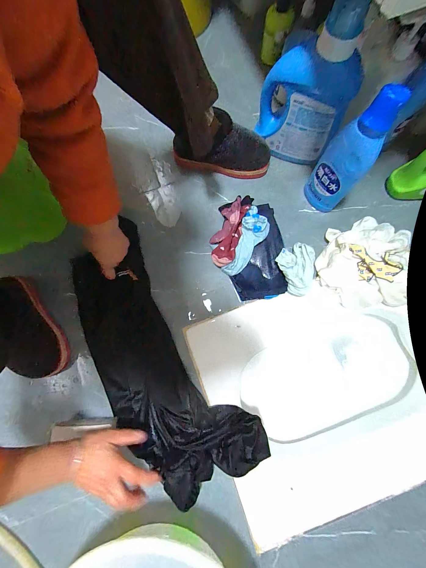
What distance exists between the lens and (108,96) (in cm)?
57.3

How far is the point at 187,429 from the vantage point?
1.457 ft

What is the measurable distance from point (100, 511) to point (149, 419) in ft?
0.631

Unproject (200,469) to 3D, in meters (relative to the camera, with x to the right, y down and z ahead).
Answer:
(-0.023, 0.340, 0.415)

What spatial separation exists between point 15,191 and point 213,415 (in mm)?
614

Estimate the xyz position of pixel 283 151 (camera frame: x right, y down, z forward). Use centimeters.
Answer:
(16.9, -31.7, 54.2)

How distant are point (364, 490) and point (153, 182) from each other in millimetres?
817

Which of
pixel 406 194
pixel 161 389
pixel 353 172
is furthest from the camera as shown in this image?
pixel 406 194

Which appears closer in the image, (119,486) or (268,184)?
(119,486)

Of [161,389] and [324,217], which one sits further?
[324,217]

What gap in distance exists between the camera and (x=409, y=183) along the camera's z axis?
1.625ft

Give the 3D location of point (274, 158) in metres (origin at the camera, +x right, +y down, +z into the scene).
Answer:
(0.154, -0.314, 0.566)

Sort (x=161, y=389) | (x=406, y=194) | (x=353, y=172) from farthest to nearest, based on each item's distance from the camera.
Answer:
(x=406, y=194) > (x=161, y=389) > (x=353, y=172)

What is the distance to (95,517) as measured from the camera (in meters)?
0.434

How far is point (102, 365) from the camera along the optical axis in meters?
0.498

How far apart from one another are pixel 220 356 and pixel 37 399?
0.403m

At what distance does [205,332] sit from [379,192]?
535mm

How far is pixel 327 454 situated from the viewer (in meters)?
0.474

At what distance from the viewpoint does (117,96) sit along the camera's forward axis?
1.870 feet

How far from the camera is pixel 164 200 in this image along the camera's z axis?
59.0 cm

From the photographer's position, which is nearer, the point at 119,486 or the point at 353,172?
the point at 119,486

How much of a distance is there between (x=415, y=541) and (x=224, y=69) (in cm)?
115.4

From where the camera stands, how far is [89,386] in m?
0.497
